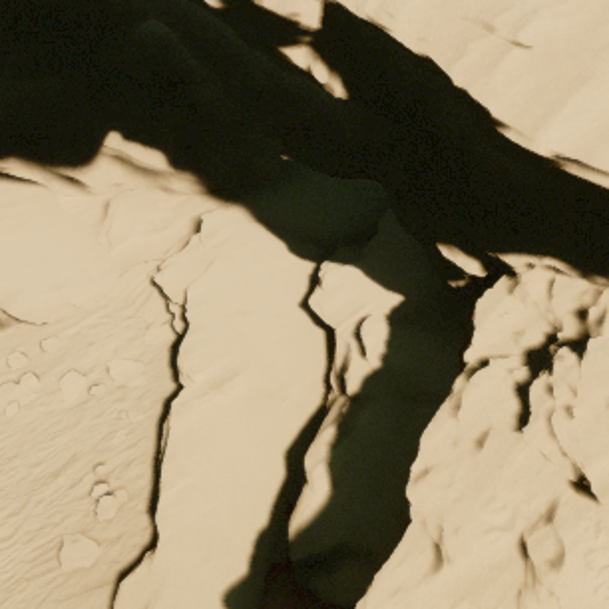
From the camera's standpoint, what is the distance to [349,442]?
1456 centimetres

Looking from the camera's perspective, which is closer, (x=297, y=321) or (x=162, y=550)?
(x=162, y=550)

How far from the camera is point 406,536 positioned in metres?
10.5

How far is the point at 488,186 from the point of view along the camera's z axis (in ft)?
41.9

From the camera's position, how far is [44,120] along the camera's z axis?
2210 centimetres

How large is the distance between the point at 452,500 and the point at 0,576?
32.8 ft

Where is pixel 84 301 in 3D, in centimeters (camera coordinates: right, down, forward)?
(-635, -32, 2113)

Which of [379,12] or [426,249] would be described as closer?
[379,12]

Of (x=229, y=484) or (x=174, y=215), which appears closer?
(x=229, y=484)

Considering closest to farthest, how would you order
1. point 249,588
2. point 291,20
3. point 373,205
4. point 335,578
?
point 291,20, point 335,578, point 249,588, point 373,205

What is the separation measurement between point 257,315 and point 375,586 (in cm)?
983

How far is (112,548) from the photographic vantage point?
15.4 m

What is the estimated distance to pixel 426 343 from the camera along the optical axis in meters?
16.3

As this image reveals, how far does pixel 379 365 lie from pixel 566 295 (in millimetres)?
5257

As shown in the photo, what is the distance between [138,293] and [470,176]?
11.7 metres

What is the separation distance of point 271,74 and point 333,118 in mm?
2170

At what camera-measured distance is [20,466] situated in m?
17.6

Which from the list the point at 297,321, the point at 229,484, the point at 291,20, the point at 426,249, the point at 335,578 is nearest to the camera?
the point at 291,20

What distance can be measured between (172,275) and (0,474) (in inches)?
243

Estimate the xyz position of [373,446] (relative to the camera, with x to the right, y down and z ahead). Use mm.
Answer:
(1603, 2951, 14389)

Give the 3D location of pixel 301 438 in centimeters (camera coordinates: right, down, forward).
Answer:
(10, 303, 1611)

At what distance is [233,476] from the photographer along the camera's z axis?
15428 mm

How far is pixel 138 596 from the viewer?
1404cm
